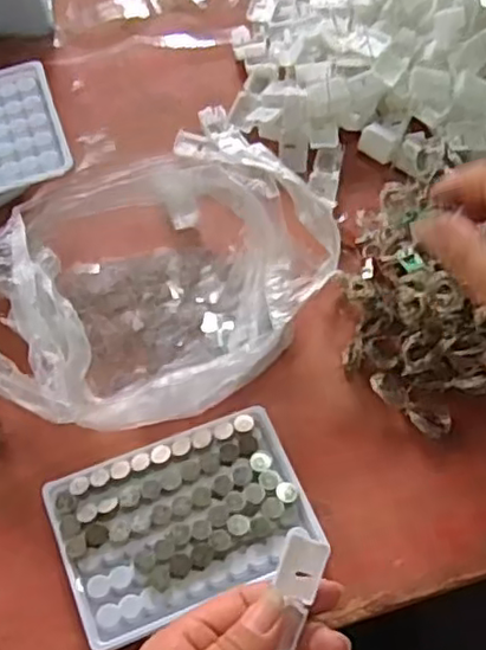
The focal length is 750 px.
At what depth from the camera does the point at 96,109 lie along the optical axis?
0.558 metres

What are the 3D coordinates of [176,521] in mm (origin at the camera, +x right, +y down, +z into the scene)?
(-35, 103, 381)

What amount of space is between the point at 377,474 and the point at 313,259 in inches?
5.00

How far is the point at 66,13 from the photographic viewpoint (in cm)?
60.7

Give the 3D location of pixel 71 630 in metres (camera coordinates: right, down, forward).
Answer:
(-0.086, 0.154, 0.360)

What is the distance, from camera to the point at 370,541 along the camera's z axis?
1.277ft

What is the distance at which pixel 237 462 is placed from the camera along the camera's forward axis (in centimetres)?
40.1

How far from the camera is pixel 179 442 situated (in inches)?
15.92

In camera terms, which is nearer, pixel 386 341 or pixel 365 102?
pixel 386 341

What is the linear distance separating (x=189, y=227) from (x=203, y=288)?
0.157ft

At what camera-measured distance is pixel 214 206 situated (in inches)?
19.13

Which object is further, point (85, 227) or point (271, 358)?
point (85, 227)

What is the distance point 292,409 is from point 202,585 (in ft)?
0.385

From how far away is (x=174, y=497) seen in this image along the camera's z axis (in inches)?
15.32

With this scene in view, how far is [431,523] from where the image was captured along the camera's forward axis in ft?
1.289

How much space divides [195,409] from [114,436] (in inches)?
1.96

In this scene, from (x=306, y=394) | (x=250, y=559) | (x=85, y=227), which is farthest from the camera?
(x=85, y=227)

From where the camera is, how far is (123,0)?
24.23 inches

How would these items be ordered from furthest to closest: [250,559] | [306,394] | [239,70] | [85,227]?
[239,70]
[85,227]
[306,394]
[250,559]

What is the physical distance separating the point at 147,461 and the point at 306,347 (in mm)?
122

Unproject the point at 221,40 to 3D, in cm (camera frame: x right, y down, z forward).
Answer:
(-1.6, -21.0, 59.5)

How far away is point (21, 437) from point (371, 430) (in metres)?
0.199

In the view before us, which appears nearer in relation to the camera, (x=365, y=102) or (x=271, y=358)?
(x=271, y=358)
